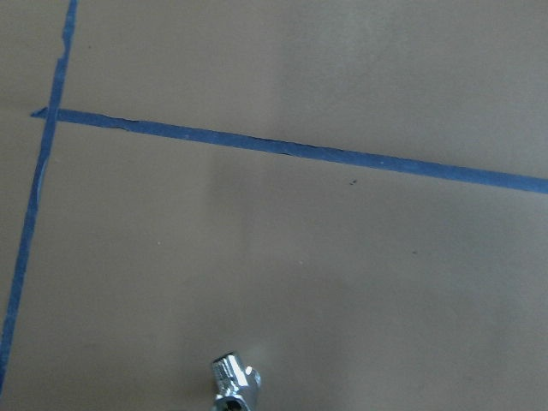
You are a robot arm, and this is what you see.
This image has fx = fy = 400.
Input: Range to the spot at pixel (296, 75)? Use inches.
Output: Roughly 11.8 inches.
Input: What is the distance between the camera and the spot at pixel (75, 343)? Use inches.
Output: Roughly 12.0 inches.
Input: I'd like the distance from the camera to the spot at pixel (485, 249). Use inches.
Output: Roughly 11.0 inches.
Input: How far would I have to move to get from the spot at pixel (296, 75) to the spot at pixel (282, 95) in a straight line? Use inches.
Output: Roughly 0.7 inches.
Input: What's the camera depth reading for the spot at pixel (390, 303)? Use inches.
Output: Roughly 11.1 inches.
Input: How far into the scene is the spot at pixel (282, 95), counting from the camera? Use inches.
Output: Roughly 11.8 inches.
